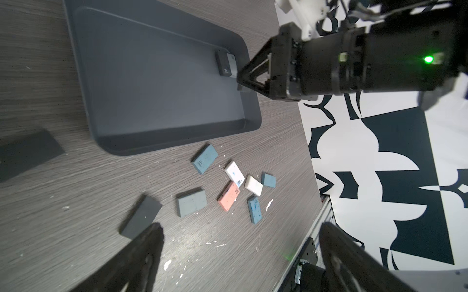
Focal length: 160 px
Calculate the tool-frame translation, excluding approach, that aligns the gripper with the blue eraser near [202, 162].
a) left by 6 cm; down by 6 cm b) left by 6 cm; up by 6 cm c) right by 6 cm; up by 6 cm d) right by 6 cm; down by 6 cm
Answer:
a
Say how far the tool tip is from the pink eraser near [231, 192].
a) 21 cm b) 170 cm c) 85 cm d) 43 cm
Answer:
a
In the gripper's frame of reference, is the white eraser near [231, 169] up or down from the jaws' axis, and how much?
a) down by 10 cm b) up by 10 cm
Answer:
a
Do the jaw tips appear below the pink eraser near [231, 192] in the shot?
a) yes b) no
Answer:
a
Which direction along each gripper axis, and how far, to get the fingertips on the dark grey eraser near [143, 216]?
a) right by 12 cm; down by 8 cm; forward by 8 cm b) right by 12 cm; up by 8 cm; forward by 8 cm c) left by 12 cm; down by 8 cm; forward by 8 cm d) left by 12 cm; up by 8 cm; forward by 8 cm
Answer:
c
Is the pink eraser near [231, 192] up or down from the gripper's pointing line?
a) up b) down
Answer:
b
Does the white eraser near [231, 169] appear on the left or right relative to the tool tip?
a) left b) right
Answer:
a
